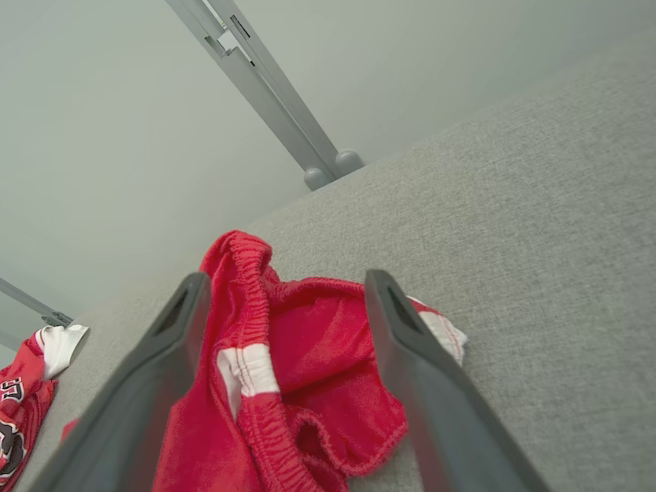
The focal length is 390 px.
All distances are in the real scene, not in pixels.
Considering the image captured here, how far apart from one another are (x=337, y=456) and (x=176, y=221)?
2.447ft

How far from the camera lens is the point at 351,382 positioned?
191mm

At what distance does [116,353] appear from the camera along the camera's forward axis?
37.6 cm

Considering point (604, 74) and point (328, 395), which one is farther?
point (604, 74)

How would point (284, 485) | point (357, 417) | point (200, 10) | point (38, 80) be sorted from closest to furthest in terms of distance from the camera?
point (284, 485), point (357, 417), point (200, 10), point (38, 80)

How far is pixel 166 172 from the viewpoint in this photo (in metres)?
0.72

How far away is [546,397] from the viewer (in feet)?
0.52

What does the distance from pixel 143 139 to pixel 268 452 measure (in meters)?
0.67

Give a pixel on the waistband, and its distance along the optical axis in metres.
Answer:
(268,424), 0.153 metres

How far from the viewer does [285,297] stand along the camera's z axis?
0.20 meters

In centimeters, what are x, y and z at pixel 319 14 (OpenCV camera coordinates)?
(-1.2, -30.6, 51.7)

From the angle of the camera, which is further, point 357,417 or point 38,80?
point 38,80

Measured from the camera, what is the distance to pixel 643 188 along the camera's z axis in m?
0.20

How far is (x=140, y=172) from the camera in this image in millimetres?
722

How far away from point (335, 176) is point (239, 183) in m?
0.18

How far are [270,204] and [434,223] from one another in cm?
54.0

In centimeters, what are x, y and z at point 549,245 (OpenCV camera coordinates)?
(10.4, 0.0, 20.0)

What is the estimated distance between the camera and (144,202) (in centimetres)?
77.6
